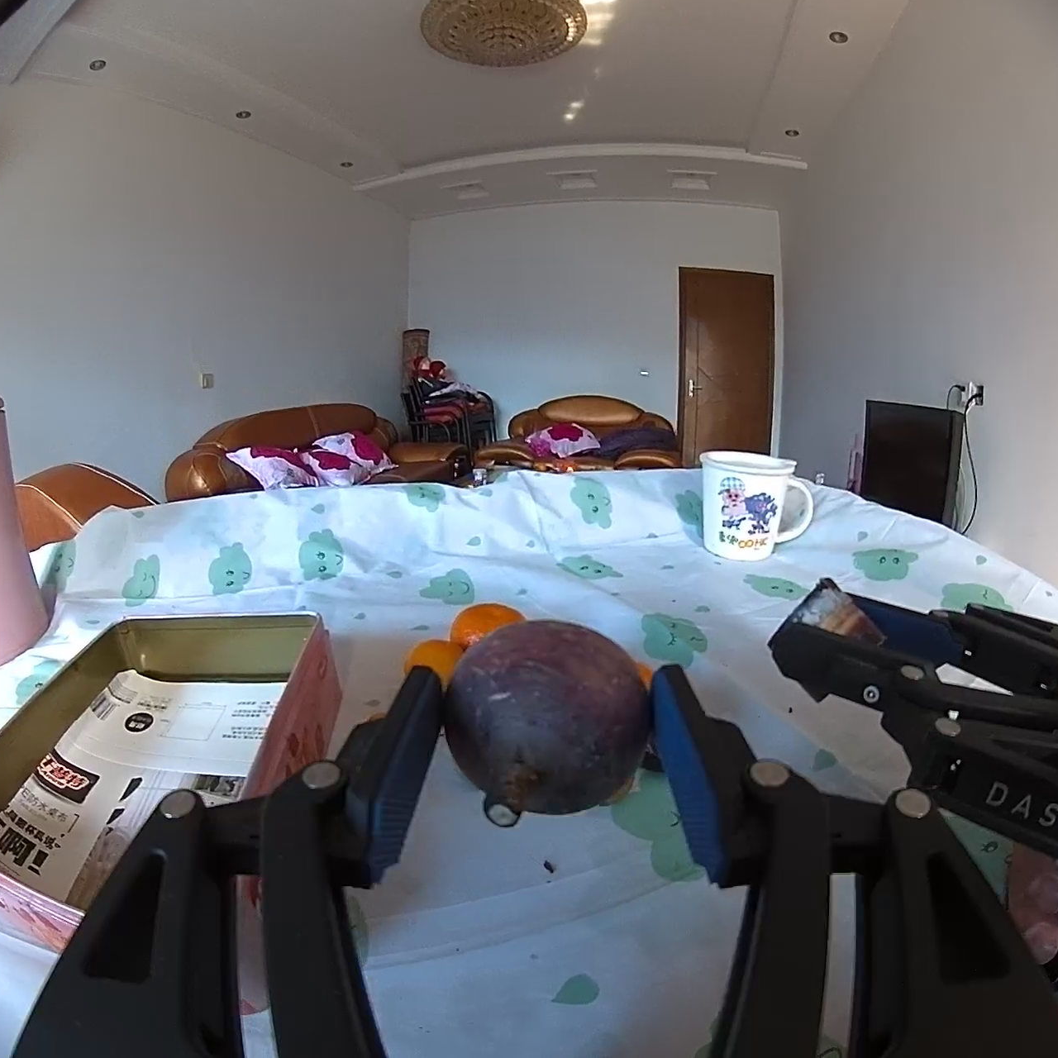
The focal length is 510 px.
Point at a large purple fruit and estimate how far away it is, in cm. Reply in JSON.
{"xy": [548, 708], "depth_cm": 10.2}
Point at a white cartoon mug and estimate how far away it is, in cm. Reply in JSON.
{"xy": [745, 488], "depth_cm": 45.4}
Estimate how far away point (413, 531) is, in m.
0.479
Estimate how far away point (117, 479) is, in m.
1.032
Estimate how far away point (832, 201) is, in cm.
241.6
